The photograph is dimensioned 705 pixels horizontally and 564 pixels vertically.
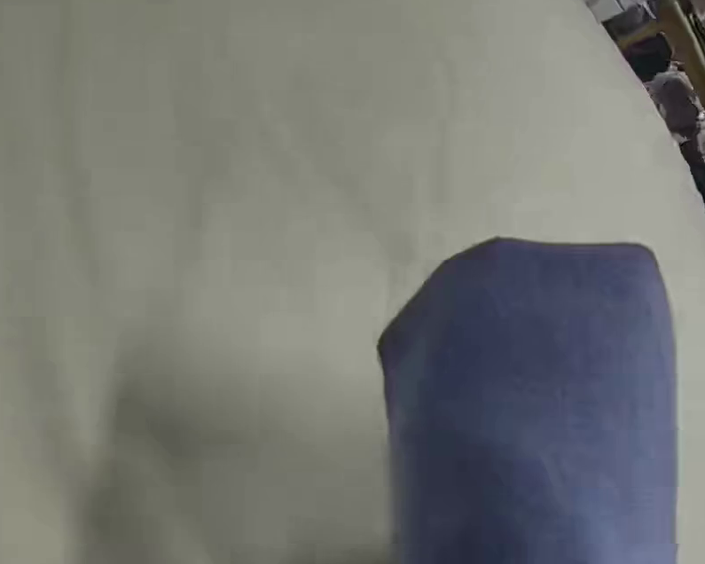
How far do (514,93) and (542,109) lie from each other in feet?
0.14

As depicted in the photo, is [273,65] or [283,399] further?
[273,65]

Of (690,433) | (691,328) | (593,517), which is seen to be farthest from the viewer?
(691,328)

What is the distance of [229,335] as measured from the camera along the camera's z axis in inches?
5.26

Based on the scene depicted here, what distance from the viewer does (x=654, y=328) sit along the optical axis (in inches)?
2.29

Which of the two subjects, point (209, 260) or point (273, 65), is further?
point (273, 65)

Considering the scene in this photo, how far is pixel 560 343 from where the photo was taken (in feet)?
0.19

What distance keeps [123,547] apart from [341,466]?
64 millimetres

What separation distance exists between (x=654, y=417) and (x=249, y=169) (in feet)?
0.45

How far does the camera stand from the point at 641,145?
626mm

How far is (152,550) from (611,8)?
4.957 feet

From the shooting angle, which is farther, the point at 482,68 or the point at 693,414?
the point at 693,414

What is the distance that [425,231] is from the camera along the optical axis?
0.681ft

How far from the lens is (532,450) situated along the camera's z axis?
54 millimetres

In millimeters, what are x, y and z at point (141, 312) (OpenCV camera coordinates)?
(-52, 5, 120)

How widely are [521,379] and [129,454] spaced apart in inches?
3.52

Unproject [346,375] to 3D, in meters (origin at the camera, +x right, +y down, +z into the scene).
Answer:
(-0.002, 0.027, 0.151)

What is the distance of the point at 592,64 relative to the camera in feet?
1.97

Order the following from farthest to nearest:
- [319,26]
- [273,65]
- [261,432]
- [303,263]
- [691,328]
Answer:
1. [691,328]
2. [319,26]
3. [273,65]
4. [303,263]
5. [261,432]

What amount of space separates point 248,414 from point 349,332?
4.5 centimetres

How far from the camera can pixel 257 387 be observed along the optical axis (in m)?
0.13

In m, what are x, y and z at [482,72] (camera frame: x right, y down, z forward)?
(0.075, -0.139, 0.311)

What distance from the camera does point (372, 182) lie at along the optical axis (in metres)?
0.20
